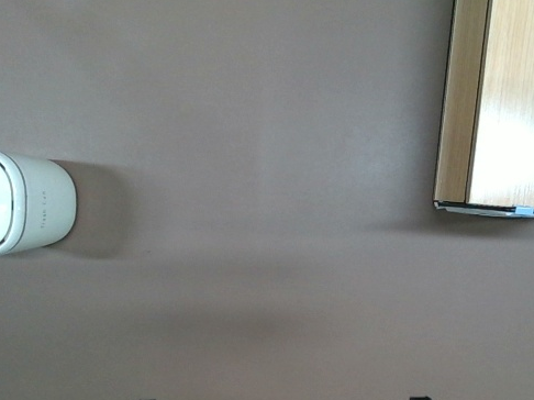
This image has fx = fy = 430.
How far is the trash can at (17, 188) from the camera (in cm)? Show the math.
Physical size ≈ 11.7 cm
Edge pixels: (17, 155), (17, 251)
Size in pixels = 251 - 155 = 96 px
Distance = focal length * physical size / size in pixels = 430 * 11.7 / 96 = 52.4 cm
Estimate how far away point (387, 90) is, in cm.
59.1
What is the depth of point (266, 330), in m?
0.64
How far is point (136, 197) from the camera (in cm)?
62.1
